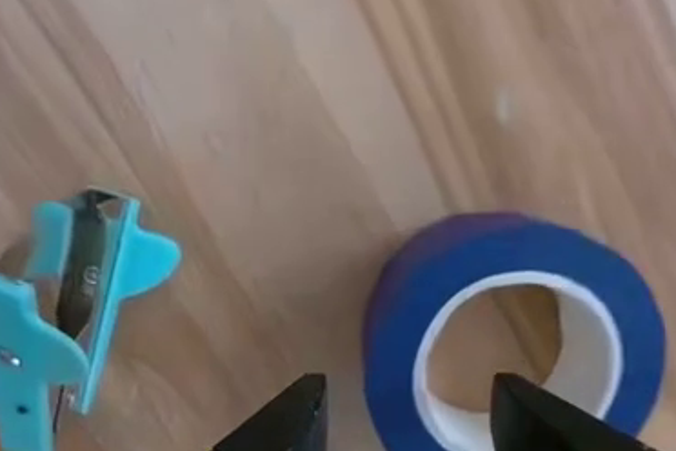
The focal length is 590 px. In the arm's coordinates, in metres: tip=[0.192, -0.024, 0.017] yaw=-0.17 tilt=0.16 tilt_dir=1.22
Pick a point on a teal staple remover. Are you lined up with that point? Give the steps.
Teal staple remover: at (99, 257)
Where the gripper would land: (416, 379)
Offset right in the image ~ -0.068 m
Offset up in the image ~ 0.023 m
Image right, in the arm's axes = (cos(yaw), sin(yaw)) = (cos(-0.17), sin(-0.17)) = (0.986, -0.169)
Image up, in the arm's axes = (-sin(yaw), cos(yaw)) = (0.169, 0.986)
Move = offset right * image right + offset up * image up = -0.068 * (0.986, -0.169) + 0.023 * (0.169, 0.986) = (-0.063, 0.034) m
Target = tip + move = (0.192, -0.024) + (-0.063, 0.034) = (0.129, 0.010) m
Length of the move = sqrt((-0.063)**2 + 0.034**2) = 0.072 m
Lined up (within 0.02 m)? 0.072 >= 0.02, so no
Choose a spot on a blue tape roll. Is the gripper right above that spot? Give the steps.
Blue tape roll: at (478, 251)
Where the gripper would land: (416, 379)
Offset right in the image ~ 0.012 m
Offset up in the image ~ 0.025 m
Image right, in the arm's axes = (cos(yaw), sin(yaw)) = (cos(-0.17), sin(-0.17)) = (0.986, -0.169)
Image up, in the arm's axes = (-sin(yaw), cos(yaw)) = (0.169, 0.986)
Move = offset right * image right + offset up * image up = 0.012 * (0.986, -0.169) + 0.025 * (0.169, 0.986) = (0.016, 0.023) m
Target = tip + move = (0.192, -0.024) + (0.016, 0.023) = (0.208, -0.001) m
Length of the move = sqrt(0.016**2 + 0.023**2) = 0.028 m
Lined up (within 0.02 m)? 0.028 >= 0.02, so no
